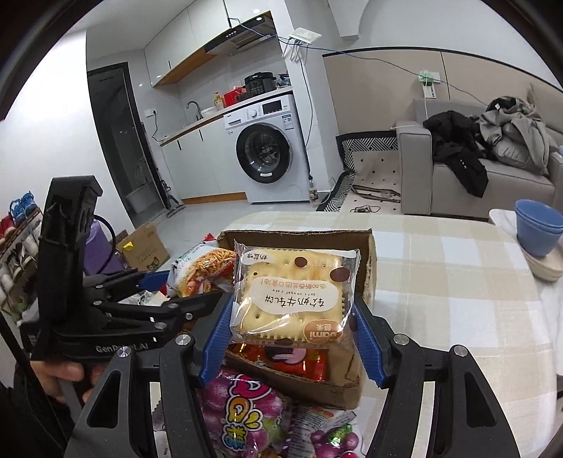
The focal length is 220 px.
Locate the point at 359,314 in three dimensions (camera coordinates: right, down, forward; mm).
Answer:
(33, 34, 96)

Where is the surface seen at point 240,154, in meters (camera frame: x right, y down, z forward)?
(-0.440, -0.788, 1.761)

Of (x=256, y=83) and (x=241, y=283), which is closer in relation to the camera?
(x=241, y=283)

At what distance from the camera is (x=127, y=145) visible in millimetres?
2210

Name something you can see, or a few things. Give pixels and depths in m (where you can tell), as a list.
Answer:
- clear-wrapped cracker pack (293, 296)
- purple grape-candy bag (243, 412): 0.117 m

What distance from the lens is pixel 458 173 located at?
902 mm

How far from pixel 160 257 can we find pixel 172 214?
1384 millimetres

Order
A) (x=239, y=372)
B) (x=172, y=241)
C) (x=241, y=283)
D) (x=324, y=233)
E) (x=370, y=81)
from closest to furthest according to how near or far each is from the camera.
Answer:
(x=241, y=283) < (x=239, y=372) < (x=324, y=233) < (x=370, y=81) < (x=172, y=241)

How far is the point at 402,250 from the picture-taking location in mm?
347

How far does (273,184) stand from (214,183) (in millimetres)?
787

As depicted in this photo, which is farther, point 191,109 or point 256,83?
point 191,109

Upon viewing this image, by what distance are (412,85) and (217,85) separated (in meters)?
2.12

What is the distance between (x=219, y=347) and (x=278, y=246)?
0.649 feet

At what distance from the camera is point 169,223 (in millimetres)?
2379

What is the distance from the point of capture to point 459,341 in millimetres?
184

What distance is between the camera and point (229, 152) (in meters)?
1.92

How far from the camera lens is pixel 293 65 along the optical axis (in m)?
1.21

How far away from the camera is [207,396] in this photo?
4.64 inches
